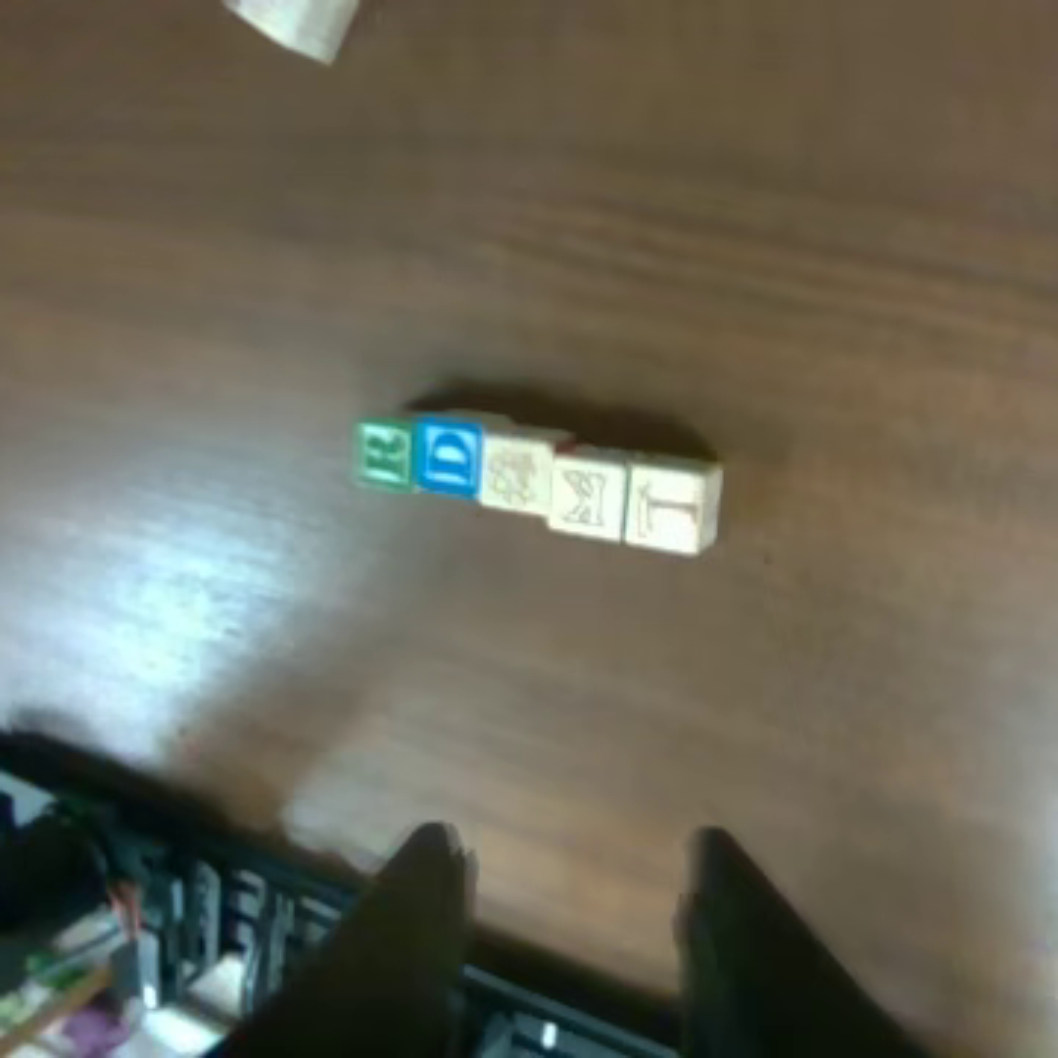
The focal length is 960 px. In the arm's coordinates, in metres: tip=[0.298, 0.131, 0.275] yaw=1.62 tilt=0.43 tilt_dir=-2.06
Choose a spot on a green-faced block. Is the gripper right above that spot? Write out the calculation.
Green-faced block: pixel (383, 436)
Where the gripper would land: (854, 472)
Error right in the image ≈ -0.183 m
Error up in the image ≈ 0.008 m
Image right, in the arm's axes = (cos(yaw), sin(yaw)) = (cos(1.62), sin(1.62)) = (-0.049, 0.999)
Image up, in the arm's axes = (-sin(yaw), cos(yaw)) = (-0.999, -0.049)
Move = error right × image right + error up × image up = -0.183 × (-0.049, 0.999) + 0.008 × (-0.999, -0.049) = (0.001, -0.183) m
New position = tip + move = (0.298, 0.131) + (0.001, -0.183) = (0.299, -0.052) m
Distance to move = √(0.001² + (-0.183)²) = 0.183 m
Lined up (within 0.02 m)? 0.183 ≥ 0.02, so no
